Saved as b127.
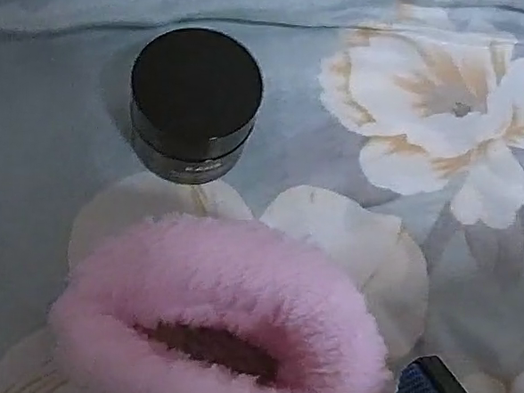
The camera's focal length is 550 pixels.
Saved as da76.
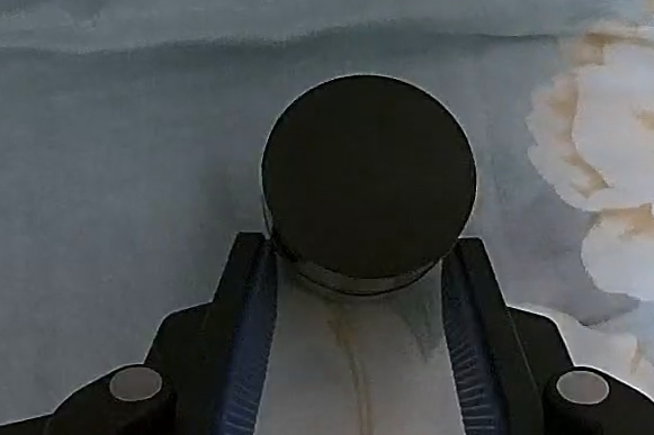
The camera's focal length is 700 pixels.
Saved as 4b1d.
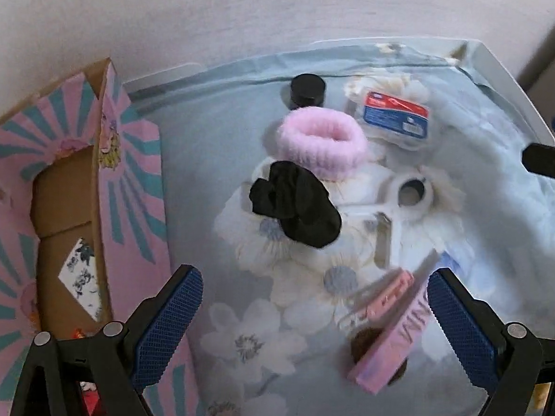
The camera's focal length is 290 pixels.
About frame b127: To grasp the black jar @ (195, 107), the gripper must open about 3.4 centimetres.
